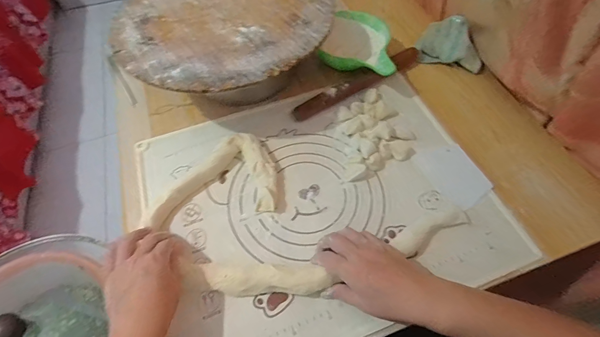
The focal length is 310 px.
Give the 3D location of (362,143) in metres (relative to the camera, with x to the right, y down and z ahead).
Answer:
(0.102, -0.040, 0.504)

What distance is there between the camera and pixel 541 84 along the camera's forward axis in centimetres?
48.7

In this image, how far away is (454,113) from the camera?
0.561 metres

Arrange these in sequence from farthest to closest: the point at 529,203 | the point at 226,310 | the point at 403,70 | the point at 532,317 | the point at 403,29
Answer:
the point at 403,29, the point at 403,70, the point at 529,203, the point at 226,310, the point at 532,317

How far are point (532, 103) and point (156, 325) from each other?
64.3 cm

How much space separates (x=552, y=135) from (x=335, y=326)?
18.88 inches

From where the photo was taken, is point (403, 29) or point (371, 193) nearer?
point (371, 193)

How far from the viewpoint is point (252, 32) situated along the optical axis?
48.2 centimetres

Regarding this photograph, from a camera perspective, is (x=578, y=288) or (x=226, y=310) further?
(x=578, y=288)

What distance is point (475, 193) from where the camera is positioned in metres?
0.463

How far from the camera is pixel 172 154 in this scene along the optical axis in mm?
528

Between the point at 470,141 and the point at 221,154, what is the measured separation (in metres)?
0.416

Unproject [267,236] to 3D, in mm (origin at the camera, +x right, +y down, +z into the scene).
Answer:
(-47, 97, 442)

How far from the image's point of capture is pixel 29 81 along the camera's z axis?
3.984 feet

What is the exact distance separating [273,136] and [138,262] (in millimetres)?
279

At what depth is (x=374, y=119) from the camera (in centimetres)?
54.1

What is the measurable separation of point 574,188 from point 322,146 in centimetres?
39.2

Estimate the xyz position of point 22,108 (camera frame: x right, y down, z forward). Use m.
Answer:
(-1.021, -0.222, 1.141)

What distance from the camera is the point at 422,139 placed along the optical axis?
0.520m

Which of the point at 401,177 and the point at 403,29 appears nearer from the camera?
the point at 401,177

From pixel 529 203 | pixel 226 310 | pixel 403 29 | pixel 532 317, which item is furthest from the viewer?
pixel 403 29

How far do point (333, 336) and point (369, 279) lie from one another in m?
0.095

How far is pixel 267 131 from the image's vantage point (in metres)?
0.547
